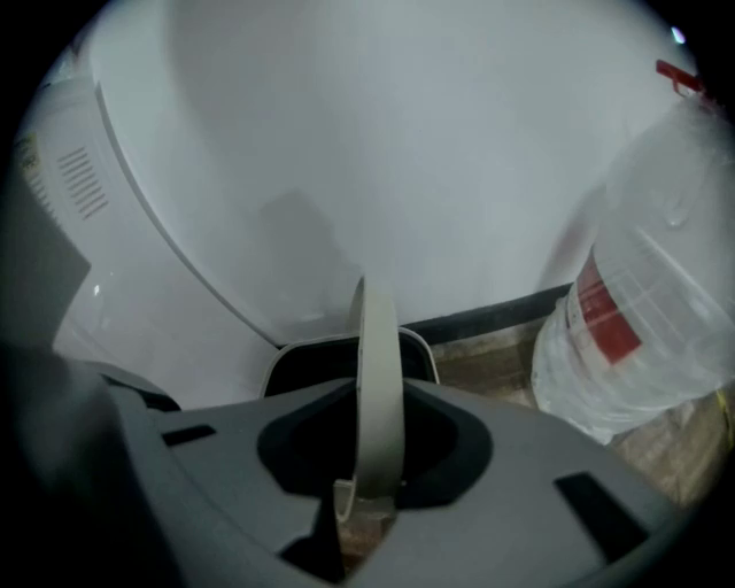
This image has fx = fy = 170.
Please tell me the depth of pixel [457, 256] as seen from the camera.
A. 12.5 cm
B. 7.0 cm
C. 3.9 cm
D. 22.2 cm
D
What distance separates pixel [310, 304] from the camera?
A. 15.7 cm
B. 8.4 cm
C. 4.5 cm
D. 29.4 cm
D
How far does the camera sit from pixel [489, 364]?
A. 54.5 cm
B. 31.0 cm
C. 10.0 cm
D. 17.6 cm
B
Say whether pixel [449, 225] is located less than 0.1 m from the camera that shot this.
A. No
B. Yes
A
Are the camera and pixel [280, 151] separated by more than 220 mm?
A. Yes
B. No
B
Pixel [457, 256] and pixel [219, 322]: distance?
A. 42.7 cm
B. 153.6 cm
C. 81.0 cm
A
